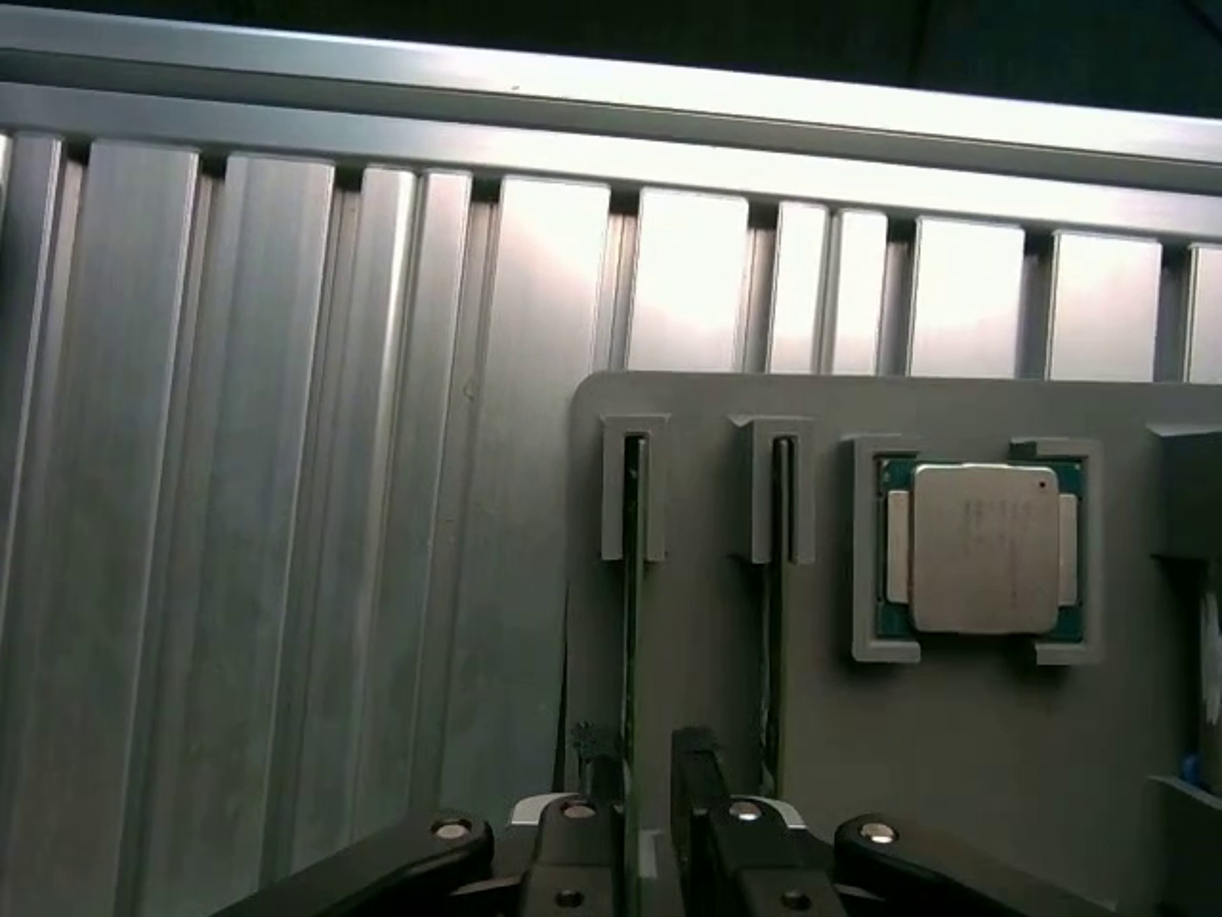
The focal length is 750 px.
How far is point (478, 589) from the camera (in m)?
0.21
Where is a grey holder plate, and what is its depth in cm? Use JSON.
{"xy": [1020, 755], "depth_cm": 20.2}
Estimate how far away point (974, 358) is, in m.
0.21
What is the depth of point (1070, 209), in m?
0.22
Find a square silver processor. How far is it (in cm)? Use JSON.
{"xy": [986, 520], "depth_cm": 19.0}
